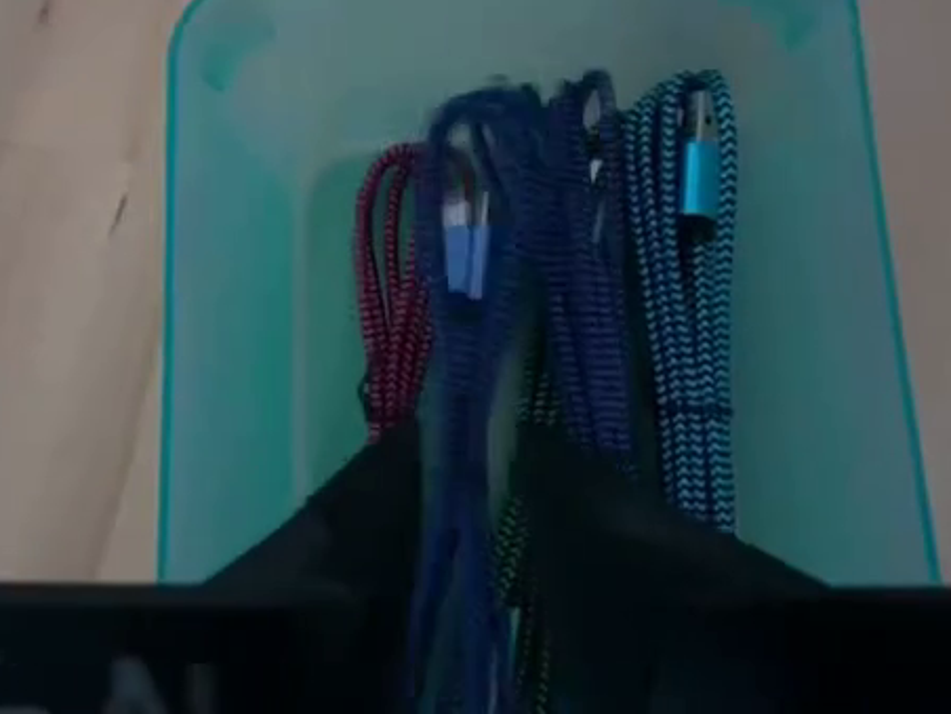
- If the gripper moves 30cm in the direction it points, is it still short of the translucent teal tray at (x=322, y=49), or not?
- No.
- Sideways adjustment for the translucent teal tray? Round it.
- 4cm to the left.
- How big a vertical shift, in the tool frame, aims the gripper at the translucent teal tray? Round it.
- 7cm up.
